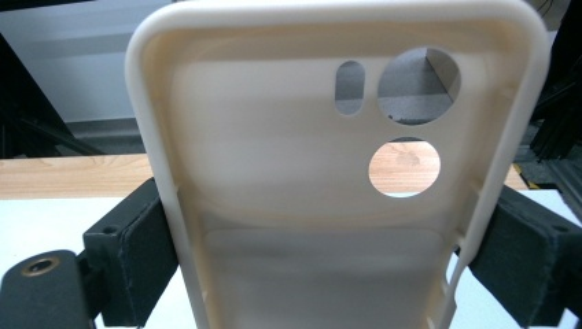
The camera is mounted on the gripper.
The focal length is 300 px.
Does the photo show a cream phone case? yes
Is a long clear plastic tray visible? no
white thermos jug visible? no
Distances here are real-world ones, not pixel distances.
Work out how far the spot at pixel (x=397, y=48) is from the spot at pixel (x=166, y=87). 4.8 centimeters
